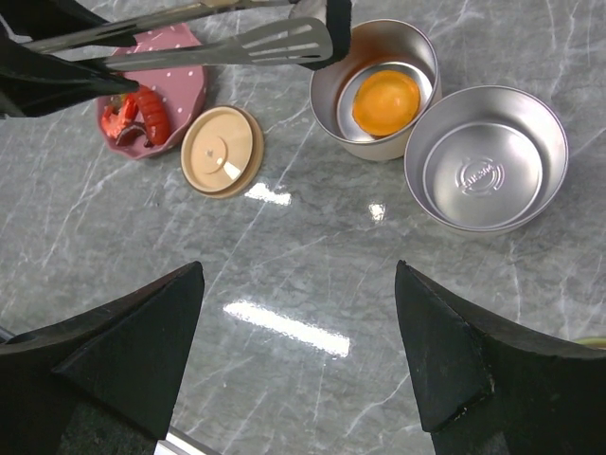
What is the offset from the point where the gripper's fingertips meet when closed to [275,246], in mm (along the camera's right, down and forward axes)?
(-34, 5, 269)

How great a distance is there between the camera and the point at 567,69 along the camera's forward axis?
32.3 cm

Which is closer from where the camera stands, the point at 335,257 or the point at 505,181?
the point at 505,181

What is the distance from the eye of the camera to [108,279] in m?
0.517

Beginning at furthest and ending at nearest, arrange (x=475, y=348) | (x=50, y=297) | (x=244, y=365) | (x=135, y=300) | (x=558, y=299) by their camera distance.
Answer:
(x=50, y=297)
(x=244, y=365)
(x=558, y=299)
(x=135, y=300)
(x=475, y=348)

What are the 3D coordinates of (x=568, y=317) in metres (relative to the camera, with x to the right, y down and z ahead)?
(0.212, 0.075, 0.302)

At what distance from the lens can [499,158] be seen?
330 millimetres

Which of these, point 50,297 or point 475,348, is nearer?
point 475,348

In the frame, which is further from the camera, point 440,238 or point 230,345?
point 230,345

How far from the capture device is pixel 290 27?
22.0 cm

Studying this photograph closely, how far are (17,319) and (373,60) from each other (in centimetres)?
65.6

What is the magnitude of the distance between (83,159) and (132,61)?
39.4 cm

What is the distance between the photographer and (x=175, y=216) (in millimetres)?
480

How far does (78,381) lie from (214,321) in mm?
384

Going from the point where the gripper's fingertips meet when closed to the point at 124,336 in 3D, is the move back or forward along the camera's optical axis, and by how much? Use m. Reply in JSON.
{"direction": "back", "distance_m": 0.062}

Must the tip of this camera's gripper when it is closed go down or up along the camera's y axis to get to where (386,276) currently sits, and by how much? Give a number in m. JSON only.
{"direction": "down", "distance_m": 0.031}

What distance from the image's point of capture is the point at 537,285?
12.34 inches

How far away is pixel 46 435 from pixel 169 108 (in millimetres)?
490

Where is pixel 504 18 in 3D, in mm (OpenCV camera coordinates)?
(184, -196, 349)

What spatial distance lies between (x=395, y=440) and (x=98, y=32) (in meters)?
0.412

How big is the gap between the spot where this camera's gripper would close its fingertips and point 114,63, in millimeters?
208

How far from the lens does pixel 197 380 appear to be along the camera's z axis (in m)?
0.439

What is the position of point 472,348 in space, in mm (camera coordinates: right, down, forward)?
(33, 25, 76)

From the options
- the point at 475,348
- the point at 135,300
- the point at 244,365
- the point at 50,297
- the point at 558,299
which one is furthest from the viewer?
the point at 50,297

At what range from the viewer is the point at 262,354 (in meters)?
0.409

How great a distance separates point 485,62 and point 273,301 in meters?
0.322

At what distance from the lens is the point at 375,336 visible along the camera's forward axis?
1.189 ft
